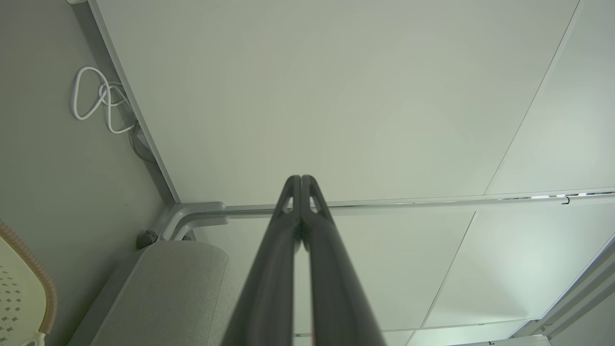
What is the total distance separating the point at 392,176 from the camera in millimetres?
839

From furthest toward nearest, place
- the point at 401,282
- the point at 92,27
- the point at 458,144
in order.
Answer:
the point at 401,282 > the point at 458,144 > the point at 92,27

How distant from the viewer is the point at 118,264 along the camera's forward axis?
2.155 ft

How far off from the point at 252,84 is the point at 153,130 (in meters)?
0.346

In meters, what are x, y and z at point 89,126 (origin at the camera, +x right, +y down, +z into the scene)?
(-0.567, -0.102, 0.587)

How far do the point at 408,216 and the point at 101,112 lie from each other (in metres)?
1.079

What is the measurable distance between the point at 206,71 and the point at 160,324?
1.953 feet

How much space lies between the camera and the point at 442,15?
0.563 m

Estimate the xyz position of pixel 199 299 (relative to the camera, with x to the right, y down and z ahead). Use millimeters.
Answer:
(-242, 297, 513)

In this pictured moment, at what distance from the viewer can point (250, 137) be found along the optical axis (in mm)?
736

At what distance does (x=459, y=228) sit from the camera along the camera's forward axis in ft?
3.241

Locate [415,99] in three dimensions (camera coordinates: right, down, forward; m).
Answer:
(0.313, -0.193, 0.682)

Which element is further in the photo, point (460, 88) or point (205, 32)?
point (460, 88)

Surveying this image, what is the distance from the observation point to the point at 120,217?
67.8 centimetres

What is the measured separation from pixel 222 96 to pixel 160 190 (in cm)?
48.2

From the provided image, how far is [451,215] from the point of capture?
0.945m

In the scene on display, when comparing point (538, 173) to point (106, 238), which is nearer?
point (106, 238)

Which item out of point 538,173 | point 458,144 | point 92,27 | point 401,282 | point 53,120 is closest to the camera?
point 53,120

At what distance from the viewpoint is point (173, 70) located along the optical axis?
2.020ft

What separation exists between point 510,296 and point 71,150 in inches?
81.77

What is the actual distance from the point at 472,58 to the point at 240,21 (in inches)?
24.05

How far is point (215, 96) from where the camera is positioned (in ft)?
2.159

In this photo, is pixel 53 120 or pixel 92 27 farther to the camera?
pixel 92 27
